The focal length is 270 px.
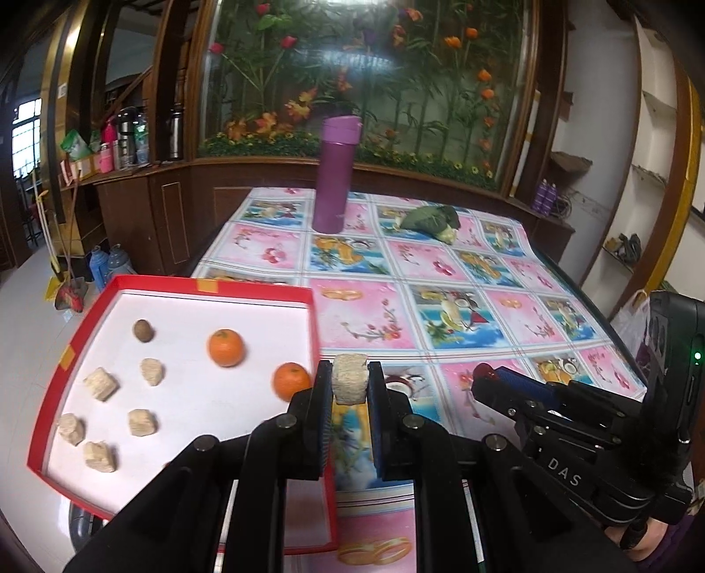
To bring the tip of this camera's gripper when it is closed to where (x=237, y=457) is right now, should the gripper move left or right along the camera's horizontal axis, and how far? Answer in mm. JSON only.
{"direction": "left", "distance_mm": 32}

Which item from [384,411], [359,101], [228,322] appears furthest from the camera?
[359,101]

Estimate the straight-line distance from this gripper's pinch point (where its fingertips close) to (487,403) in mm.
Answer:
100

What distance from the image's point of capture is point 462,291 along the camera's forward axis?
0.414 meters

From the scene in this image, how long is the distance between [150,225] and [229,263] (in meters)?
1.231

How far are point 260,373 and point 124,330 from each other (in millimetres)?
170

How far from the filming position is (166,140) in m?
1.065

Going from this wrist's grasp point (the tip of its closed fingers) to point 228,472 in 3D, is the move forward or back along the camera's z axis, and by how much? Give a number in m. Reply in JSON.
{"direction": "back", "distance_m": 0.071}

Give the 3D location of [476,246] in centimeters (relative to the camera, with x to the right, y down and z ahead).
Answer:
(30.3, -12.4, 59.1)

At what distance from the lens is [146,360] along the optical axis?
19.0 centimetres

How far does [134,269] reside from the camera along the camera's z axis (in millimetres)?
1281

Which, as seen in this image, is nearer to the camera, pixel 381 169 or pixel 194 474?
pixel 194 474

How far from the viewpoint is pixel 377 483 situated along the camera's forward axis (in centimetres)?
17.6

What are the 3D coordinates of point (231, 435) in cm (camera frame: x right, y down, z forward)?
(-9.3, 10.8, 18.0)

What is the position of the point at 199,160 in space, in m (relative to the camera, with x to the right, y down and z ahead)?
(-0.783, -0.723, 1.132)

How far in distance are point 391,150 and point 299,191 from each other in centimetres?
89.0

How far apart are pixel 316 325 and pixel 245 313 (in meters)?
0.089

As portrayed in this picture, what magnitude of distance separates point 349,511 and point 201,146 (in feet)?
5.192

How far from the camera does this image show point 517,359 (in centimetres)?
30.6

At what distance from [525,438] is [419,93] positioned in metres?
1.543

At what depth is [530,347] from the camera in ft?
1.075

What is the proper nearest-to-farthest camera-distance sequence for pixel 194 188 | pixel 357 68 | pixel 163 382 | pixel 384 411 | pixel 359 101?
pixel 384 411, pixel 163 382, pixel 357 68, pixel 359 101, pixel 194 188

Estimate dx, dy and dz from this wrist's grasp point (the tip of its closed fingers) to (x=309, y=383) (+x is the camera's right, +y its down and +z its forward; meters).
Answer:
(-0.033, 0.035, 0.084)

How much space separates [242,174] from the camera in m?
1.204

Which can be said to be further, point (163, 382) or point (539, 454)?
point (163, 382)

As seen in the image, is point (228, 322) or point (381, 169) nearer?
point (228, 322)

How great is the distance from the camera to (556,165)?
121.1 cm
